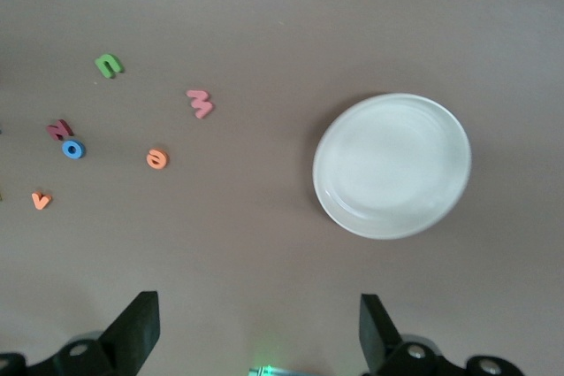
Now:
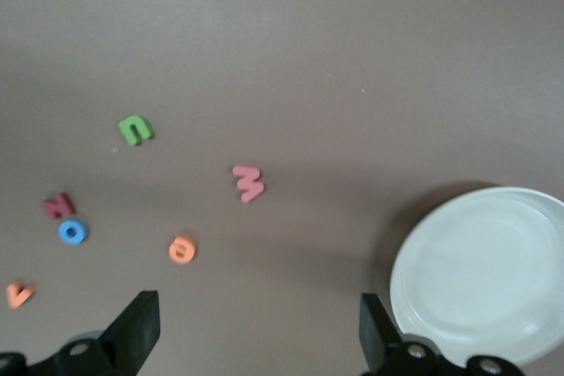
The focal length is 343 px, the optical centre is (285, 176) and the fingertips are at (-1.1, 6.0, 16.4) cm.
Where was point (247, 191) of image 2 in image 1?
[200, 110]
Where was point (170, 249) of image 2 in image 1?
[147, 159]
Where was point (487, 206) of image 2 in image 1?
[385, 111]
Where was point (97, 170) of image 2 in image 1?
[84, 100]
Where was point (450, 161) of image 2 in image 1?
[355, 76]
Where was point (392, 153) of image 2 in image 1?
[309, 72]
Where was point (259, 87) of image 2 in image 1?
[199, 25]
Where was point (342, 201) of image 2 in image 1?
[273, 113]
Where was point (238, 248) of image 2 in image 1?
[198, 154]
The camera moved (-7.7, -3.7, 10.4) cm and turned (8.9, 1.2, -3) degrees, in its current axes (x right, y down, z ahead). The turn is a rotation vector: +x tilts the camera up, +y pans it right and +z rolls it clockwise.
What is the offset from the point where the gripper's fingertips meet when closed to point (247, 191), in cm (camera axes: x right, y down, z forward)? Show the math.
Match in image 1: (200, 110)
Lens distortion: small
Corrected for the turn = (200, 110) rotated by (-8.9, -1.2, 3) degrees = (196, 159)
Shift in x = 196 - 247 = -51 px
Pixels from centre = 196 - 285 = -89 px
Depth = (focal length · move right - pixels from centre · move ahead) / shift = (343 · (-7.7) - (-89) · 10.4) / (-51) = (-2641.1 - (-925.6)) / (-51) = -1715.5 / (-51) = 33.6 cm
Right of the camera = (x - centre x) · depth / focal length = (247 - 285) · 33.6 / 343 = -3.7 cm
Down from the camera = (y - centre y) · depth / focal length = (191 - 176) · 33.6 / 343 = 1.5 cm
From the fingertips = (right, down, depth) - fingertips = (-3.7, 1.5, 33.6) - (-1.1, 6.0, 16.4) = (-2.6, -4.5, 17.2) cm
Would the fingertips close on that exact spot? no
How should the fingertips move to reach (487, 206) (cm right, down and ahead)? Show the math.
Match in image 1: (385, 111)
Lens distortion: small
Corrected for the turn = (385, 111) rotated by (-8.9, -1.2, 3) degrees = (378, 170)
Shift in x = 378 - 487 = -109 px
Pixels from centre = 378 - 285 = 93 px
Depth = (focal length · move right - pixels from centre · move ahead) / shift = (343 · (-7.7) - 93 · 10.4) / (-109) = (-2641.1 - 967.2) / (-109) = -3608.3 / (-109) = 33.1 cm
Right of the camera ≈ 19.7 cm
Down from the camera ≈ 2.9 cm
From the fingertips = (right, down, depth) - fingertips = (19.7, 2.9, 33.1) - (-1.1, 6.0, 16.4) = (20.8, -3.1, 16.7) cm
Would the fingertips close on that exact spot? no
